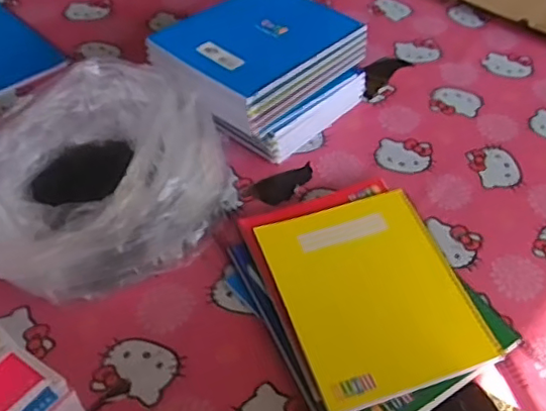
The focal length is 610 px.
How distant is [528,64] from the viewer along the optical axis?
1.071 meters

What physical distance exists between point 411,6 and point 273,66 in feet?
1.569

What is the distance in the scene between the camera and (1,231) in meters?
0.641

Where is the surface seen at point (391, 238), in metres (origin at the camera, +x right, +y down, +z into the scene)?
(0.144, 0.041, 0.741)

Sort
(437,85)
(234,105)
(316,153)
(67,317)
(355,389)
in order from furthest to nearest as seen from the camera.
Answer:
(437,85) → (316,153) → (234,105) → (67,317) → (355,389)

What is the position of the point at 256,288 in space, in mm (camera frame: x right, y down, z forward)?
(-18, 96, 713)

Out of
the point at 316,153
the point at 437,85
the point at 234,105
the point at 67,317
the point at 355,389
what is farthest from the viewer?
the point at 437,85

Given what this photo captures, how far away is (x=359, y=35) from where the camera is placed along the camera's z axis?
2.955 feet

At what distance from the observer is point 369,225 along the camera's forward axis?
2.484 feet

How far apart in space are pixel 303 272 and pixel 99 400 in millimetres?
263

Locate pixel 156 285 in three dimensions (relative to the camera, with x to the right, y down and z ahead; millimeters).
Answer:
(-137, 95, 735)

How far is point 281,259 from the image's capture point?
739 mm

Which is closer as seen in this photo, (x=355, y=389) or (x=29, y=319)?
(x=355, y=389)

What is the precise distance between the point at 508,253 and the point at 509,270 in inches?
1.00

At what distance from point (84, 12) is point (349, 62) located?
55.3 centimetres

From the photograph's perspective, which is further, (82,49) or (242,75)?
(82,49)

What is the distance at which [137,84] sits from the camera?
78.8 cm

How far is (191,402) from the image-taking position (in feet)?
2.069

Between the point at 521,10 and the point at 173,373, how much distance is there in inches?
35.44

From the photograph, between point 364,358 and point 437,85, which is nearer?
point 364,358

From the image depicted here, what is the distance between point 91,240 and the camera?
63.2 centimetres

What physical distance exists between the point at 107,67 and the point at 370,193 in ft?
1.214

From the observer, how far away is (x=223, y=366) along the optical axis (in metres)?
0.656
